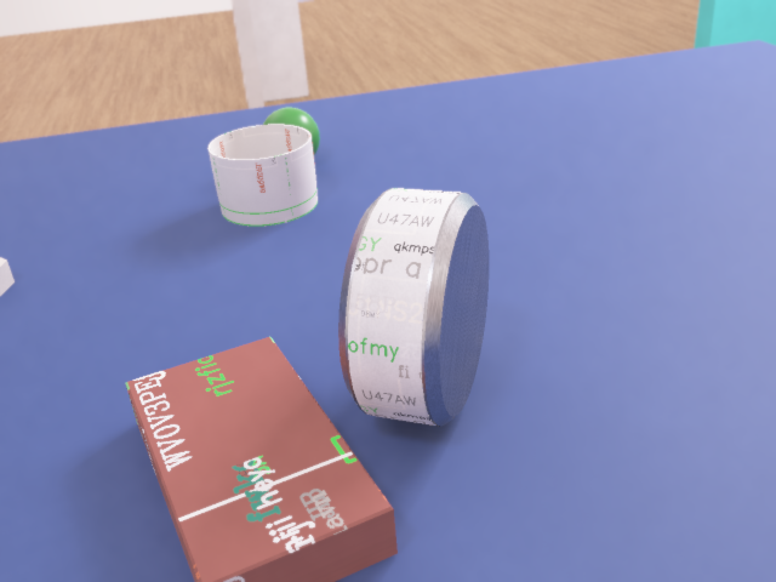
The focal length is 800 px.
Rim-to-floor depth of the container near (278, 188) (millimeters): 38
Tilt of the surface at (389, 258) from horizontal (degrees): 37
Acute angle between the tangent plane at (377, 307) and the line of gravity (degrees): 32
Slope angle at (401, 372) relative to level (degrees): 88
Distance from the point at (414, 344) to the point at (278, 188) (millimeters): 228
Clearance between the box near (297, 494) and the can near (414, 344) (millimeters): 11
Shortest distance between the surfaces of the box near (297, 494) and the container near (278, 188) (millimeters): 151
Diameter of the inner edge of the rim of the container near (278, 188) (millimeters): 58
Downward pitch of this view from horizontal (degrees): 30
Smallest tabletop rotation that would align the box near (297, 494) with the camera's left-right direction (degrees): 63
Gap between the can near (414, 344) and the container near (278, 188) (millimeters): 148
